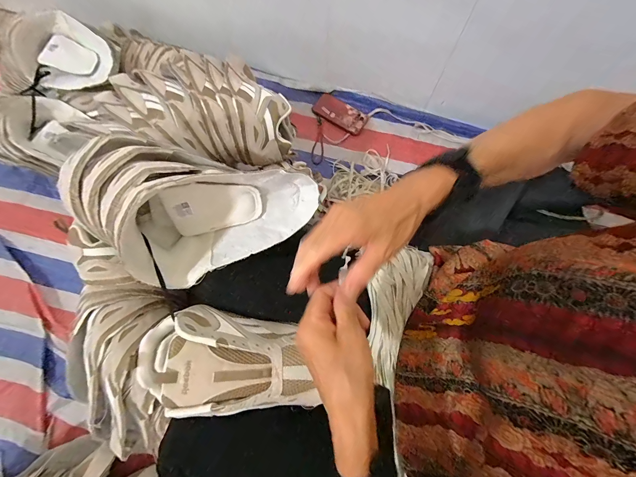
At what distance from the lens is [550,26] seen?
538 mm

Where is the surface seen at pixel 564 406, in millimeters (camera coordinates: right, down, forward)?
(163, 111, 185)

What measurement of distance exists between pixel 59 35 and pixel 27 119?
0.211m

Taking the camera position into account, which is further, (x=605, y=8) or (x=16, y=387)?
(x=16, y=387)

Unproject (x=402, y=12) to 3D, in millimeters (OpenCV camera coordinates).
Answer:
(182, -487, 603)

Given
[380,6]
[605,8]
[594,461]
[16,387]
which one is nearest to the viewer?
[594,461]

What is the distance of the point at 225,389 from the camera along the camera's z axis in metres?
0.313

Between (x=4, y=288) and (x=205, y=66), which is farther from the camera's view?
(x=4, y=288)

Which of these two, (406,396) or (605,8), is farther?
(605,8)

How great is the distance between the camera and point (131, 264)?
1.107 feet

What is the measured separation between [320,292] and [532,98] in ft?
2.522

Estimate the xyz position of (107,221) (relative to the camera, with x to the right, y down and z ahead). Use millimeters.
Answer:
(-250, -20, 334)

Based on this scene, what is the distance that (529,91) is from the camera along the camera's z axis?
2.183 ft

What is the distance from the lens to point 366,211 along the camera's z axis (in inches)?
8.93

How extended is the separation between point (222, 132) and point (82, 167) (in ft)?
0.786

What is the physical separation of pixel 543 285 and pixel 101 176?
17.83 inches

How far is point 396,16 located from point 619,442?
757 mm

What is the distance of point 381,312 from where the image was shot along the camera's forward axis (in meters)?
0.365

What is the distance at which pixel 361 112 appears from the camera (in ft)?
2.737

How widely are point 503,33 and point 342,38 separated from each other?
1.151 feet

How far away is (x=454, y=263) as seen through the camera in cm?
36.2

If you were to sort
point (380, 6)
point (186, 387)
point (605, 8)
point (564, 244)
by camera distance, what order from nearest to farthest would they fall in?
point (564, 244) < point (186, 387) < point (605, 8) < point (380, 6)

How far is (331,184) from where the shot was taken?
0.757 metres
